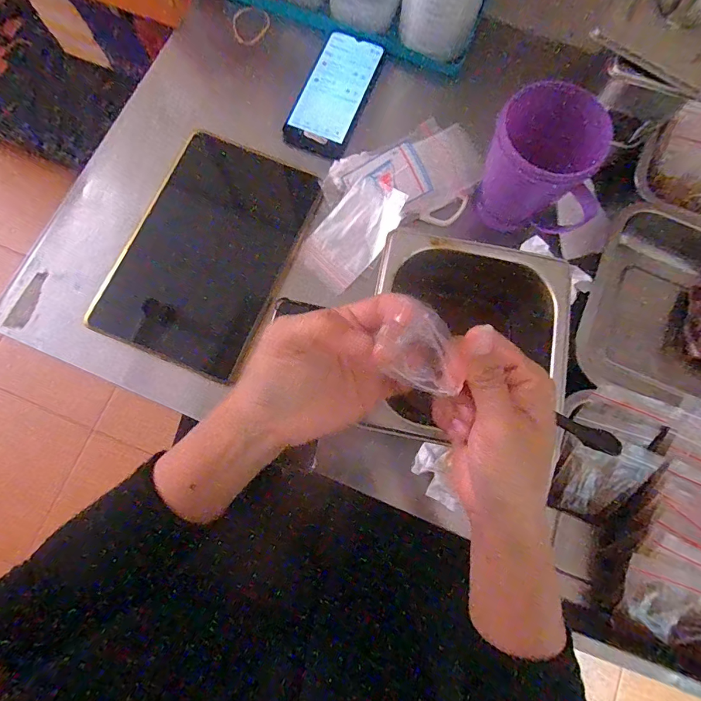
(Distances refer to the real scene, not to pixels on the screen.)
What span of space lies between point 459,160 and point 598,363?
0.274 meters

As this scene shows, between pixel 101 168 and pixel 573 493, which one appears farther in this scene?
pixel 101 168

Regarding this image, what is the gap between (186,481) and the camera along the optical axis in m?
0.245

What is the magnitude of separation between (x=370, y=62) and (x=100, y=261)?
0.400m

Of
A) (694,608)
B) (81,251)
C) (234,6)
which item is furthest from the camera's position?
(234,6)

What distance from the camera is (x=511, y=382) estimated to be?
19.7 centimetres

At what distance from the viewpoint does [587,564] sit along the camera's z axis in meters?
0.367

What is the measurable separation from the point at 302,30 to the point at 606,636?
2.435ft

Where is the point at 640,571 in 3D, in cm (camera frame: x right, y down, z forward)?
(24.6, 18.7, 34.0)

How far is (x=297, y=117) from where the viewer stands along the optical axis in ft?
1.553

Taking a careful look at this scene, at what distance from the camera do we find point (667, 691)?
3.700ft

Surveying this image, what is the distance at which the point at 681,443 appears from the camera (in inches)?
14.29

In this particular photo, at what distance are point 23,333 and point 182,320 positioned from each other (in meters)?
0.158

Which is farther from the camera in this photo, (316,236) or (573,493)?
(316,236)

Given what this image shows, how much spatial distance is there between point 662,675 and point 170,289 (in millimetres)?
587

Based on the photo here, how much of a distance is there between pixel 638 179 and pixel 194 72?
53.1 cm

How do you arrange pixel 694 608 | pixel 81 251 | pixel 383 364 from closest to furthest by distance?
pixel 383 364
pixel 694 608
pixel 81 251

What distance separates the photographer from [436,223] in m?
0.461

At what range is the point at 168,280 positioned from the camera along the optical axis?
1.510ft

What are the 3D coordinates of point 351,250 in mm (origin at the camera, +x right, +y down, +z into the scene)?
(1, -111, 443)

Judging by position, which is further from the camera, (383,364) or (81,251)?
(81,251)

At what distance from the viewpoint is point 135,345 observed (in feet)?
1.482

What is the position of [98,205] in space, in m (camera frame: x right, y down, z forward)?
(-0.289, -0.166, 0.458)
